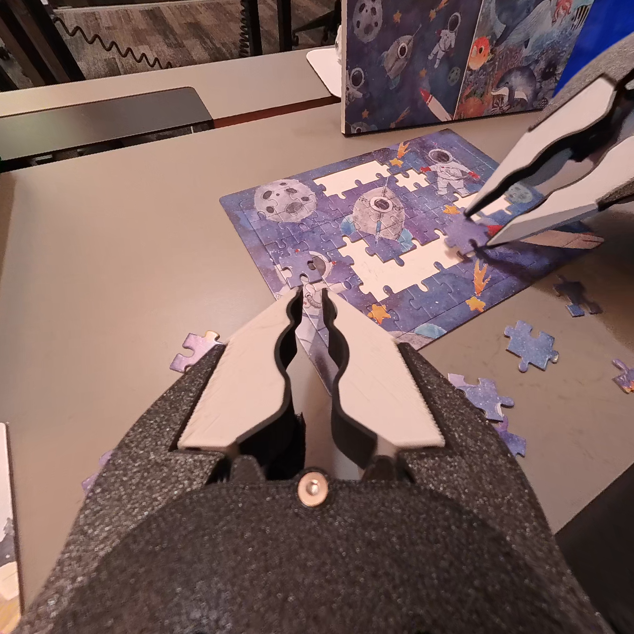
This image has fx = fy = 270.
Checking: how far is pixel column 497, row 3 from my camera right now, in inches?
Somewhere near 11 in.

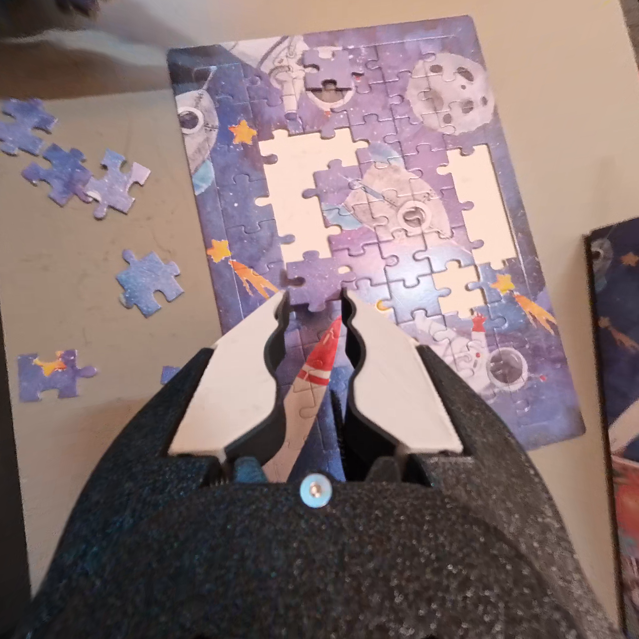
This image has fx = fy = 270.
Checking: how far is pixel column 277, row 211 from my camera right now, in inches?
Somewhere near 7 in.

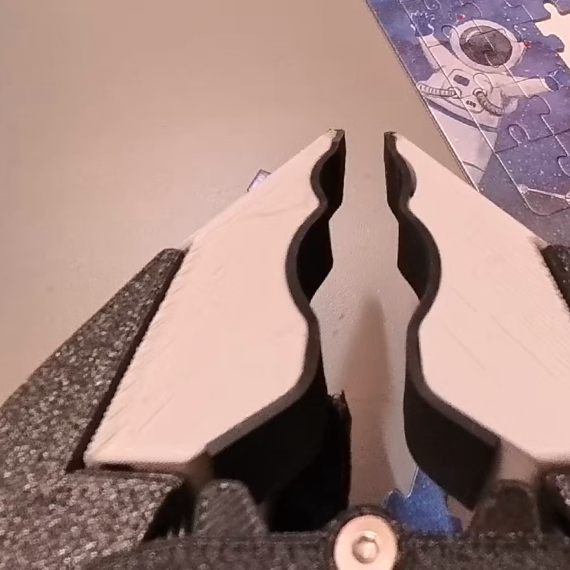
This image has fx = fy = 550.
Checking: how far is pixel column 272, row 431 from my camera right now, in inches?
Somewhere near 3 in.

